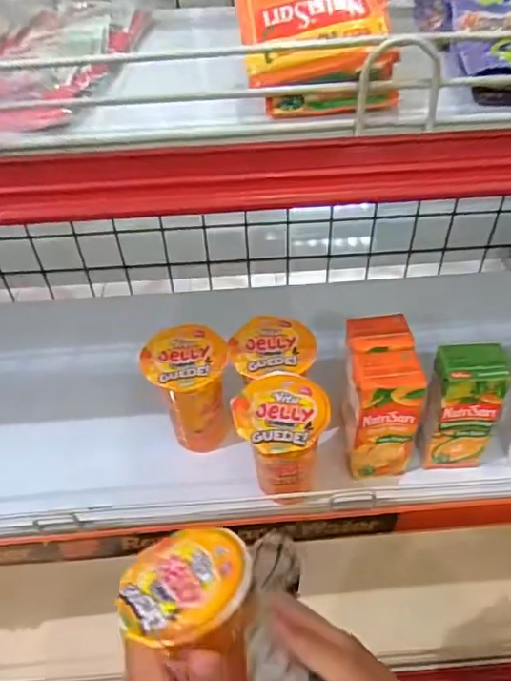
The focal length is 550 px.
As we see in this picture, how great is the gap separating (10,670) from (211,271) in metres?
0.578

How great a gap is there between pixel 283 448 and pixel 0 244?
18.23 inches

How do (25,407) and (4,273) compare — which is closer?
(25,407)

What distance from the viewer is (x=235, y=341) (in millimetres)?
460

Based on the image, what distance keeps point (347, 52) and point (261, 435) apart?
9.51 inches

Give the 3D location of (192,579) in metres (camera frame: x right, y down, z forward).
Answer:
(-0.033, 0.125, 0.286)

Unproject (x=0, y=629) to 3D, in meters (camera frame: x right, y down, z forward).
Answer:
(-0.342, 0.388, 0.735)

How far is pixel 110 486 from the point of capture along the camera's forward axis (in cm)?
53.4

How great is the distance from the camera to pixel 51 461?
541mm

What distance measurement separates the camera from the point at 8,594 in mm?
753

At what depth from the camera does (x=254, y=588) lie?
29.8 centimetres

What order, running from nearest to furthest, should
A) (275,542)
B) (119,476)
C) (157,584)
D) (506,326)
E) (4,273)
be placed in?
(157,584) → (275,542) → (119,476) → (506,326) → (4,273)

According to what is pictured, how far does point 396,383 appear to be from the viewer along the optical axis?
0.410 meters

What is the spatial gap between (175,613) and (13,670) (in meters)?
0.602

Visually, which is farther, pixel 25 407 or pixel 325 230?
pixel 325 230

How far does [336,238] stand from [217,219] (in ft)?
0.471

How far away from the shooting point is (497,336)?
605 mm

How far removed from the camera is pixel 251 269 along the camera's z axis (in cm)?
69.2

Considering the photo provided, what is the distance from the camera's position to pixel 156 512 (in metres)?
0.447

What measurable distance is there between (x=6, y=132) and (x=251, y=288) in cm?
43.2

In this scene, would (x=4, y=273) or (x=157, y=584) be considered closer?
(x=157, y=584)

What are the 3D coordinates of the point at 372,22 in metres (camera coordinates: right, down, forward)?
(0.061, -0.165, 0.295)

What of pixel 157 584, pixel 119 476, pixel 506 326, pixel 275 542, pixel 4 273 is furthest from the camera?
pixel 4 273
